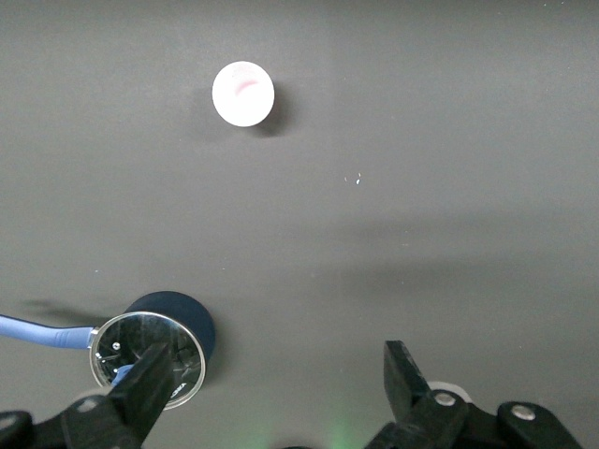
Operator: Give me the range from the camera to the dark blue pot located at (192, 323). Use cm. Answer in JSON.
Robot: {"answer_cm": 55.7}
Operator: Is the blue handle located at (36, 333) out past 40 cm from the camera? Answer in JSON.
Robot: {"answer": true}
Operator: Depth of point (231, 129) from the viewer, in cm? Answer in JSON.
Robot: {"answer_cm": 53.3}
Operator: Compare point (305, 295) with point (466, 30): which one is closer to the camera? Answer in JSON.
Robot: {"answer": "point (466, 30)"}
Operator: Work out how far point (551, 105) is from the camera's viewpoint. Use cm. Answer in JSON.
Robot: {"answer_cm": 51.8}
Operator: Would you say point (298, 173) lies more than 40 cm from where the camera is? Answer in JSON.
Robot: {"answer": true}
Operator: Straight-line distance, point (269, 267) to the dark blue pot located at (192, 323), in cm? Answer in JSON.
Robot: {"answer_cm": 14.5}
